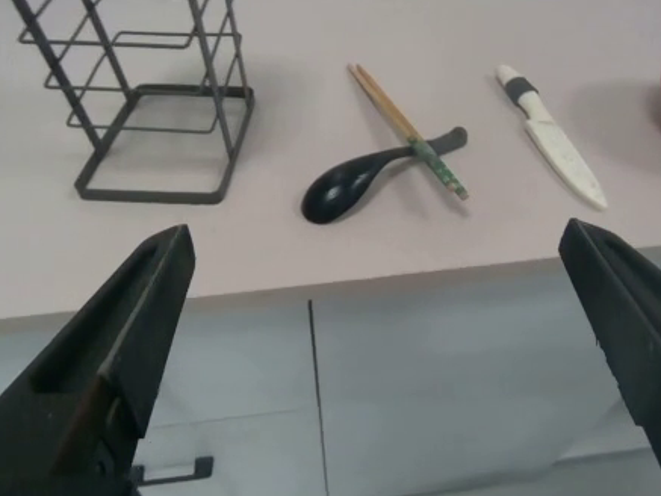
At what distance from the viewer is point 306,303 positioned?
376 millimetres

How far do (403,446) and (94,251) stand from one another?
1.683ft

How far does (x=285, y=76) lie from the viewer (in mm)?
530

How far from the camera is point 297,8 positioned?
0.654 meters

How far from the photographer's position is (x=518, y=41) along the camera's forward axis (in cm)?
59.6

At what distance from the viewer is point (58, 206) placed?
1.294 ft

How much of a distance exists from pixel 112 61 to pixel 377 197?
257mm

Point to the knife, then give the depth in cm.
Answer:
(560, 148), 42.9 cm

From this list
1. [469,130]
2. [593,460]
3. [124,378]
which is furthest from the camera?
[593,460]

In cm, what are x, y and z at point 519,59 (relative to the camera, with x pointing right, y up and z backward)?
(21.4, 21.2, -56.4)

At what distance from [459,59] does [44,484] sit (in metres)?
0.578

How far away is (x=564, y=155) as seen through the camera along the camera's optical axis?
42.3 centimetres

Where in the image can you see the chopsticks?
(409, 127)

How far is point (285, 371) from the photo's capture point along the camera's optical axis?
1.506ft

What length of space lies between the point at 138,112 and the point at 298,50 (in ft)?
0.649

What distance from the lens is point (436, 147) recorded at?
16.88 inches

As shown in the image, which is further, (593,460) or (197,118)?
(593,460)

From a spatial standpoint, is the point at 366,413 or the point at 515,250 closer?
the point at 515,250

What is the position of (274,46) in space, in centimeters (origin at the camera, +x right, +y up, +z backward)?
(-6.3, 23.0, -57.7)

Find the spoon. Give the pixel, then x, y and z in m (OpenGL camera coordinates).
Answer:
(368,174), at (0.028, 0.054, -0.374)
